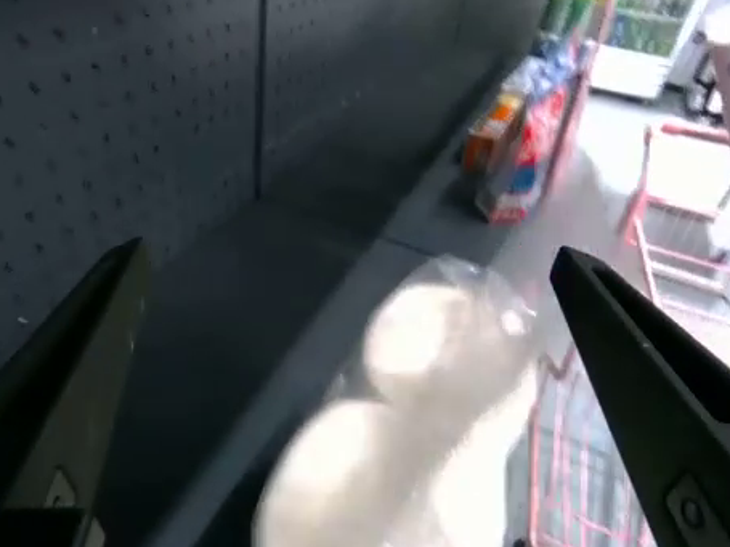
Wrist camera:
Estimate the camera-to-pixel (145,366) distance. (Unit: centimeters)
38.2 cm.
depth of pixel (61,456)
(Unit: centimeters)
7.4 cm.
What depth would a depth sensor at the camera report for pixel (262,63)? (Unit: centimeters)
52.9 cm.
